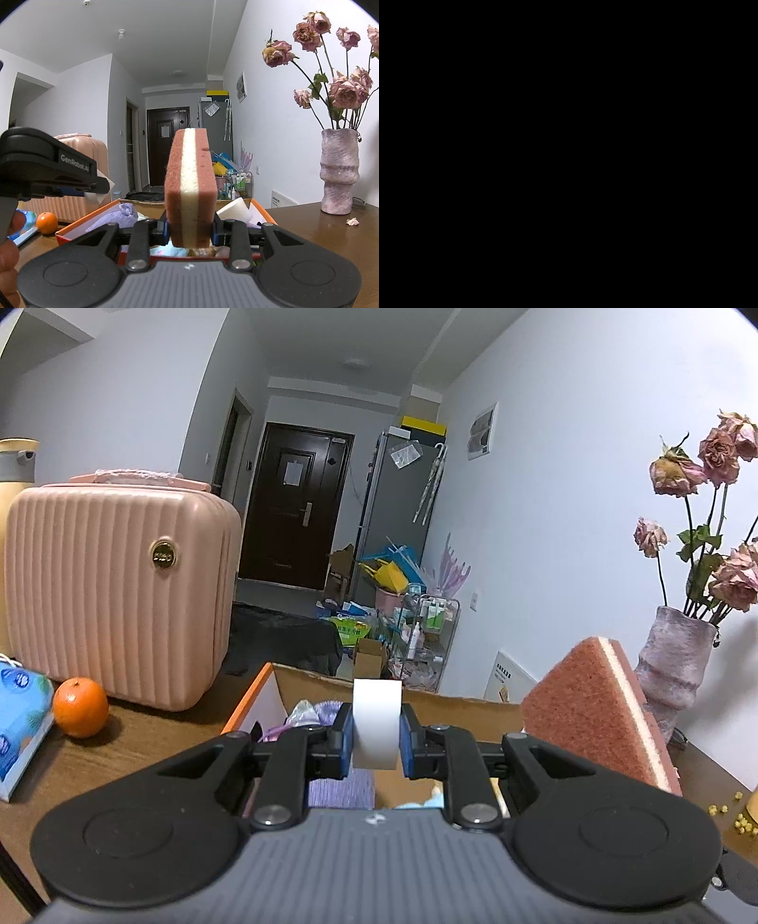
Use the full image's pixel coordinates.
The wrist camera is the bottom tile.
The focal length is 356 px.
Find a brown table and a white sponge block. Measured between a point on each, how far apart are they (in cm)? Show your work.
Brown table: pixel (143, 750), depth ~ 27.1 cm
White sponge block: pixel (377, 720), depth ~ 13.6 cm
Difference in the image plane ~ 24.0 cm
Depth difference = 27.1 - 13.6 = 13.5 cm
Straight-line distance = sqrt(difference in the image plane**2 + depth difference**2) = sqrt(24.0**2 + 13.5**2) = 27.5 cm
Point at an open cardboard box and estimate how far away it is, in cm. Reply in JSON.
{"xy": [266, 689], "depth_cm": 33.9}
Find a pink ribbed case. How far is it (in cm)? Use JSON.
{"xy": [120, 592], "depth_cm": 27.9}
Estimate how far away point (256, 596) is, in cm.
404.6
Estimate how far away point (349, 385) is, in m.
3.648
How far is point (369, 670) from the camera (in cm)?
207.2
